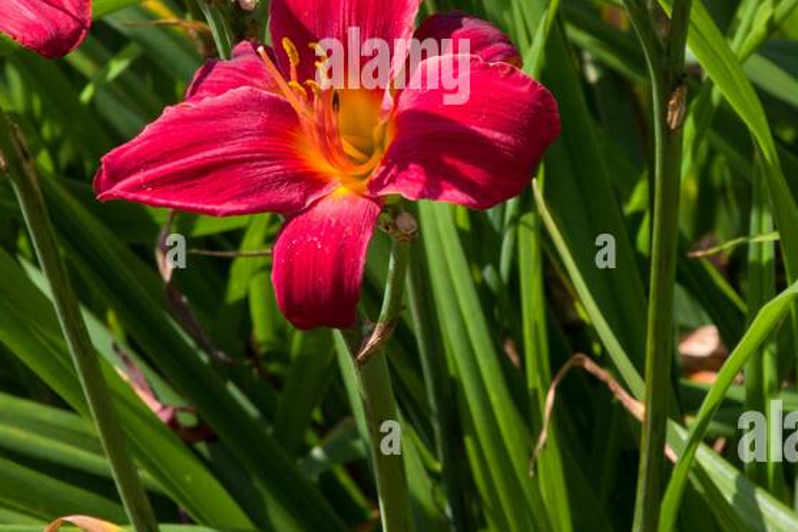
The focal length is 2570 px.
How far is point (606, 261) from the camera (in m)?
0.926
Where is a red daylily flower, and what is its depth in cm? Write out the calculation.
Location: (344, 116)
Edges: (102, 198), (497, 30)
Size in pixels = sqrt((497 - 102)**2 + (198 - 30)**2) = 429 px
Real size ~ 11.2 cm
Depth = focal length * real size / size in pixels = 2570 * 11.2 / 429 = 67.1 cm
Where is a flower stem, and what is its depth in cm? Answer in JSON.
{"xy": [665, 258], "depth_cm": 73.8}
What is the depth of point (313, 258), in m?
0.647
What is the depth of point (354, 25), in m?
0.682
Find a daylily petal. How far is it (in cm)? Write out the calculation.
Location: (217, 157)
Edges: (101, 167), (301, 152)
Size in pixels = sqrt((301 - 101)**2 + (167 - 152)**2) = 201 px
Real size ~ 5.2 cm
Depth = focal length * real size / size in pixels = 2570 * 5.2 / 201 = 66.5 cm
